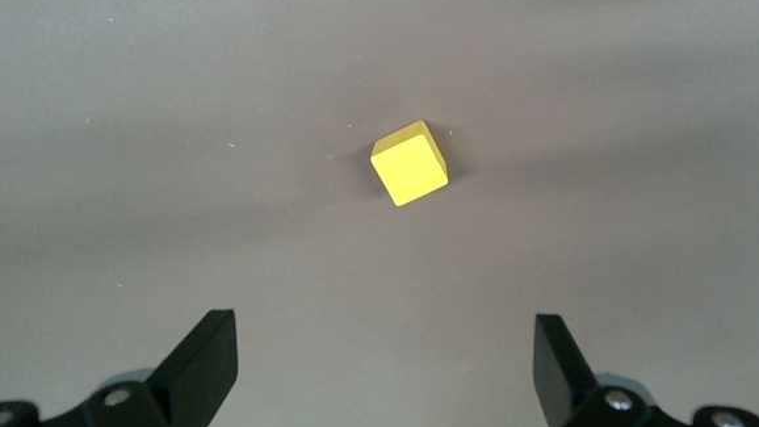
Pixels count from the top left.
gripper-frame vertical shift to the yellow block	0.4 in up.
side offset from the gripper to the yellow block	0.1 in right.
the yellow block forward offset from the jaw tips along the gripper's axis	10.1 in.
